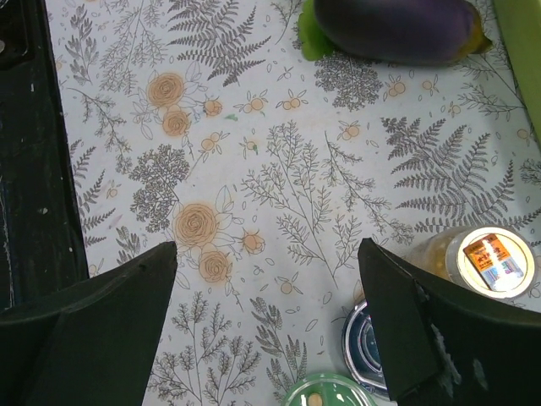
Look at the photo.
| the green dish at pixel (329,393) distance from viewpoint | 237 millimetres |
| the dark blue dish at pixel (365,348) range from camera | 239 millimetres |
| point-to-point distance the surface at (426,291)–the gold-capped pill bottle at pixel (494,258) | 108 millimetres |
